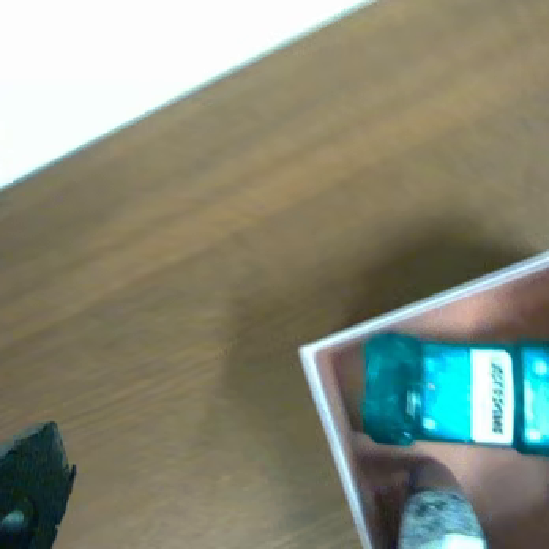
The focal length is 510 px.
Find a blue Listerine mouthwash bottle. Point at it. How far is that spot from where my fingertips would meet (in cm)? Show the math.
Where the fingertips would meet: at (312, 447), depth ≈ 9.5 cm
Blue Listerine mouthwash bottle: at (481, 393), depth ≈ 33.6 cm
Forward = object depth - fingertip depth = 33.6 - 9.5 = 24.1 cm
Right of the fingertips ≈ 10.9 cm
Down from the fingertips ≈ 5.0 cm
Distance = √(forward² + right² + down²) = √(24.1² + 10.9² + 5.0²) = 26.9 cm
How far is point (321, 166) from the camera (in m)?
0.432
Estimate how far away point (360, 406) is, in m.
0.378
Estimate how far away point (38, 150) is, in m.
0.468
